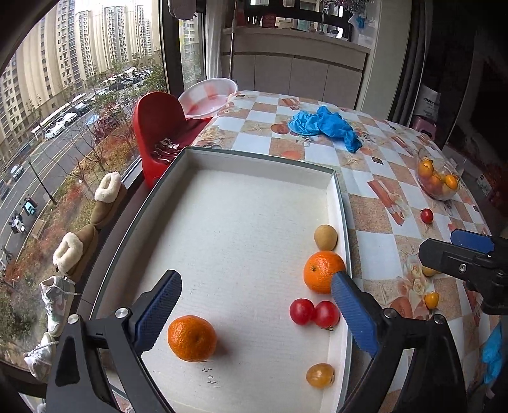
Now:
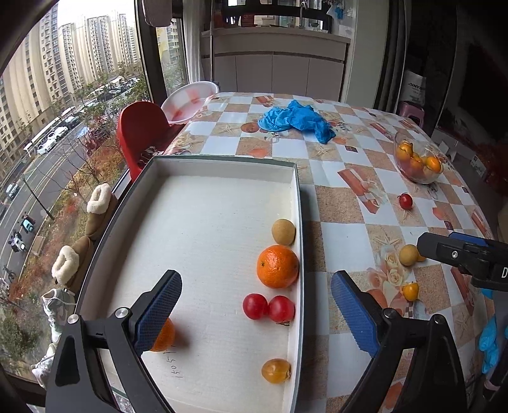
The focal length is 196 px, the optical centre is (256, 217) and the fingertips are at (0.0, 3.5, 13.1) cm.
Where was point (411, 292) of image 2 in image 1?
[432, 301]
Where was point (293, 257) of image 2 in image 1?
[342, 263]
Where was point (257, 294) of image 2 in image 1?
[305, 299]
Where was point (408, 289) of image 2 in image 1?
[430, 298]
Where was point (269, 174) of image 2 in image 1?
[306, 178]
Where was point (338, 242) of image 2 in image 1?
[371, 251]
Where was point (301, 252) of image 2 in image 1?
[348, 259]
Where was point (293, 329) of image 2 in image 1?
[336, 334]
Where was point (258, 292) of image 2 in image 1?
[306, 297]
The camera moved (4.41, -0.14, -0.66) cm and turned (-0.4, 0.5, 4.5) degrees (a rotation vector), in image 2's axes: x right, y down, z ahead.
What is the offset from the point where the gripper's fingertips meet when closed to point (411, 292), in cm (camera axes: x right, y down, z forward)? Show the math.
In image 1: (432, 301)
Lens distortion: too large to triangulate
Depth ≈ 15.2 cm
Right of the camera ≈ 16.9 cm
Down from the camera ≈ 8.2 cm
Offset = (right, down, depth) − fingertips = (16.9, 8.2, 15.2) − (0.0, 3.5, 13.1) = (16.9, 4.7, 2.1) cm
Between the fingers? no
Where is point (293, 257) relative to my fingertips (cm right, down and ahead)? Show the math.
In image 1: (342, 263)
Lens distortion: too large to triangulate
Depth ≈ 16.1 cm
Right of the camera = (x − centre x) × depth / focal length = (293 − 256) × 16.1 / 196 = 3.0 cm
Down from the camera = (y − centre y) × depth / focal length = (257 − 217) × 16.1 / 196 = 3.3 cm
Offset = (right, down, depth) − fingertips = (3.0, 3.3, 16.1) − (0.0, 3.5, 13.1) = (3.0, -0.2, 3.0) cm
Between the fingers? no
